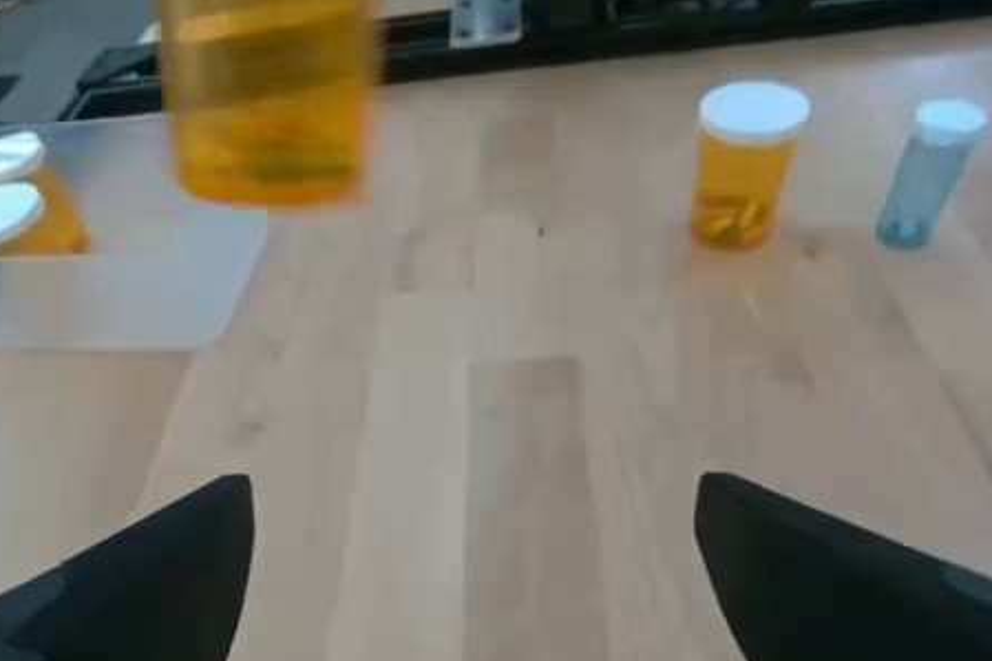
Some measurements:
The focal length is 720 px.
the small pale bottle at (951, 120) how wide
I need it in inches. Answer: 1.0 in
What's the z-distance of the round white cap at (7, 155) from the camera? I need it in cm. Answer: 38.5 cm
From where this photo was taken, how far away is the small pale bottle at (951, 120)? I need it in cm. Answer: 29.2 cm
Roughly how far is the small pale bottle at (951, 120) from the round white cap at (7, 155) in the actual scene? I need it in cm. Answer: 45.1 cm
